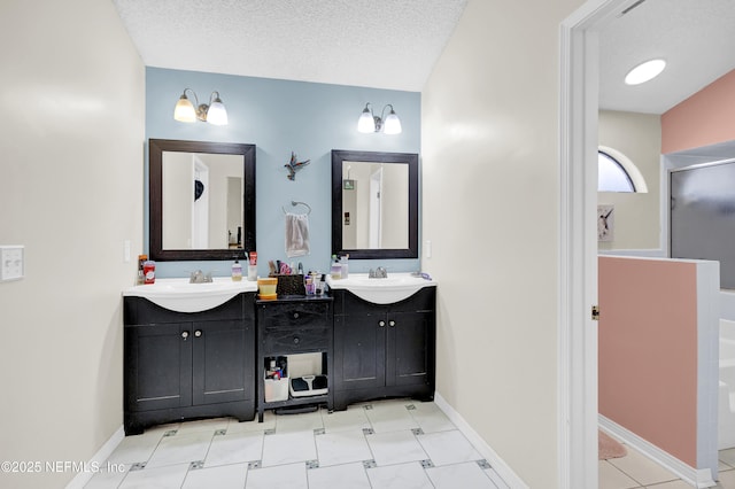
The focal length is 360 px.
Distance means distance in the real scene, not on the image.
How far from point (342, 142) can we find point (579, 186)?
6.46 ft

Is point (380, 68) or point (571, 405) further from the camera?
point (380, 68)

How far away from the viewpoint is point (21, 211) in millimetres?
1332

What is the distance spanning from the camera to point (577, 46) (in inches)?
55.6

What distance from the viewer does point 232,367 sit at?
2379 millimetres

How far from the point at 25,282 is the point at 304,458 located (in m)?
1.56

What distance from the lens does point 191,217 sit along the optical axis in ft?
8.90

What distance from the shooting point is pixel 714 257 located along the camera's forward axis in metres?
2.97

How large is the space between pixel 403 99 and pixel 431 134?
0.48m

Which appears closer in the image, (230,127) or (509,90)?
(509,90)

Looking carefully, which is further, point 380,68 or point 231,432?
point 380,68

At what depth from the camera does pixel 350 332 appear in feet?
8.43

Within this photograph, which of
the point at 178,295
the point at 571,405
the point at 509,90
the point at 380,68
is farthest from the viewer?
the point at 380,68

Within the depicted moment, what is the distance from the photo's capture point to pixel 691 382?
1.81m

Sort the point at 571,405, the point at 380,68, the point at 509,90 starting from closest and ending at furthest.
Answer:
the point at 571,405 → the point at 509,90 → the point at 380,68

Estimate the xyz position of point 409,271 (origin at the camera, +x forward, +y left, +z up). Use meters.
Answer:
(3.09, -0.36, -0.23)

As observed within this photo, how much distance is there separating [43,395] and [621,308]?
9.69 ft

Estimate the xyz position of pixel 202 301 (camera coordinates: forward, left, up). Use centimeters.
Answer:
(226, 104, -36)

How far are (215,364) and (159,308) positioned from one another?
0.51 metres

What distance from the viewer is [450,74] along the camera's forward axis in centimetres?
248

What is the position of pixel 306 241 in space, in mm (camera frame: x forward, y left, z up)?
(2883, 494, 23)

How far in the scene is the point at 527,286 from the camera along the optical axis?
1.68 m

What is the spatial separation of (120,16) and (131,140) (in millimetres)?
725
